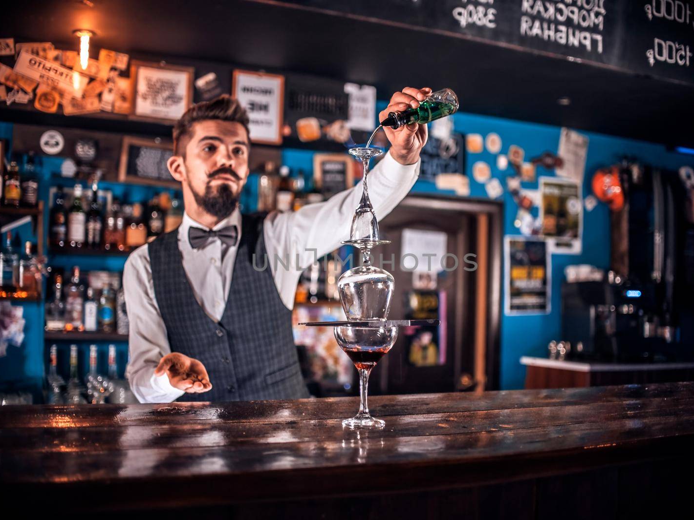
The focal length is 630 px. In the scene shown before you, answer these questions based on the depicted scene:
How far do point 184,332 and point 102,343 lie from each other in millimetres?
1619

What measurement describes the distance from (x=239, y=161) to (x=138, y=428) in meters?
1.45

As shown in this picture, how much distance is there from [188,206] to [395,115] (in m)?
1.27

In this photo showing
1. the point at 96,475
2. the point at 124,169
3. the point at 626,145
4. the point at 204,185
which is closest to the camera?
the point at 96,475

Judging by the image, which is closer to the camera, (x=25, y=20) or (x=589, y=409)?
(x=589, y=409)

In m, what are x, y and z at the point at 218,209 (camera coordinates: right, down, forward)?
(-0.49, -0.20, 2.44)

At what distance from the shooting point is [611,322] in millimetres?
4542

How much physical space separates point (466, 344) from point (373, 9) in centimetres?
316

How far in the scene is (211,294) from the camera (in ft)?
7.82

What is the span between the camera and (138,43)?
3.42 meters

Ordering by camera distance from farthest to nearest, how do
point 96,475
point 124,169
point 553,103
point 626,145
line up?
point 626,145 > point 553,103 > point 124,169 > point 96,475

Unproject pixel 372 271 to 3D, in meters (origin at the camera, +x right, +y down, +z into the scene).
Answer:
(0.05, 0.02, 1.30)

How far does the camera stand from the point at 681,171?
5600 mm

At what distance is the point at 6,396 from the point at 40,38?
1881 millimetres

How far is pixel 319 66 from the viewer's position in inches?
150

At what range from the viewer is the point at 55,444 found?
3.50ft

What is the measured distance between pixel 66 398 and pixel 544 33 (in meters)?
3.00

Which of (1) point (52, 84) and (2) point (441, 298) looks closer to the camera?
(1) point (52, 84)

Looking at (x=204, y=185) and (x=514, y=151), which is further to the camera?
(x=514, y=151)

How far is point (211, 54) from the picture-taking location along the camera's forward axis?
3.59 meters

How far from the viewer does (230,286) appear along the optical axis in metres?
2.38

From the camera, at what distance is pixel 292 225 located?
96.5 inches

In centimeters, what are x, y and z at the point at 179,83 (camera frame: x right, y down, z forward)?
(-95, -100, 360)
